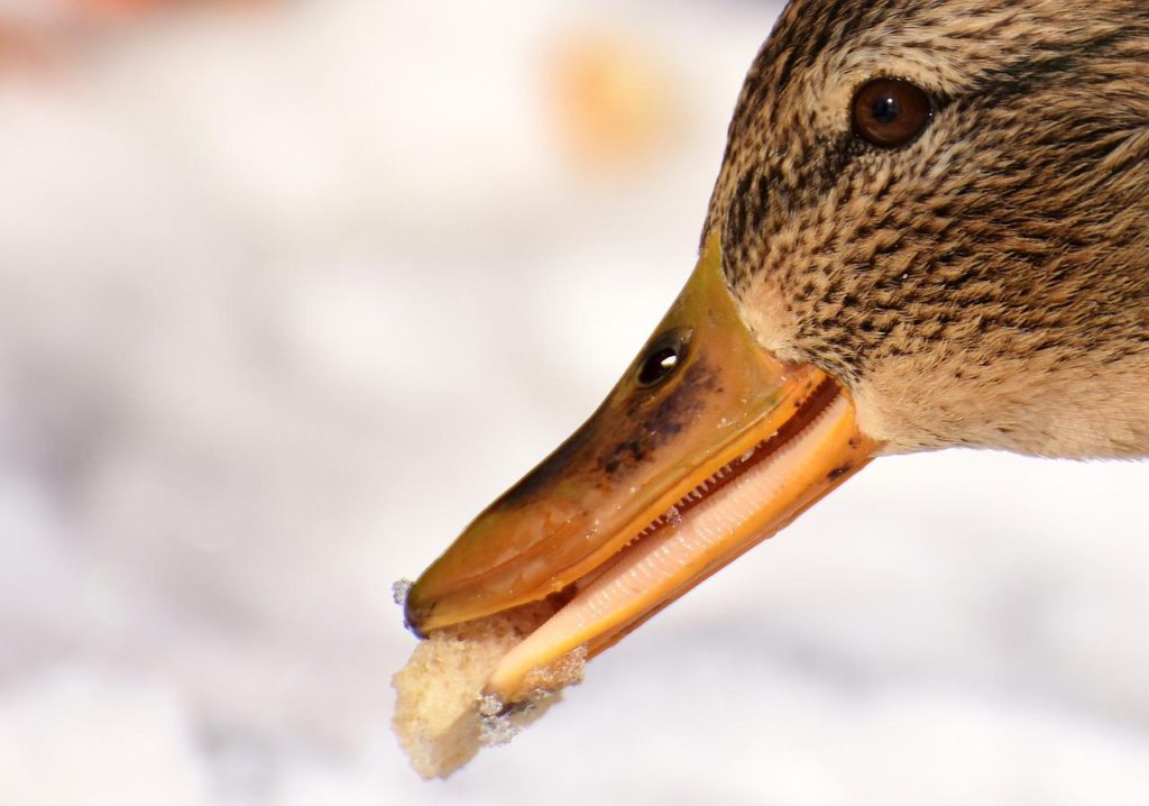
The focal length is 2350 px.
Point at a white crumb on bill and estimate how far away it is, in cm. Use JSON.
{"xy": [459, 685], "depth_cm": 25.7}
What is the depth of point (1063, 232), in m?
0.242
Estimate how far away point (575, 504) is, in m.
0.253
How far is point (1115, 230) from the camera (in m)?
0.241
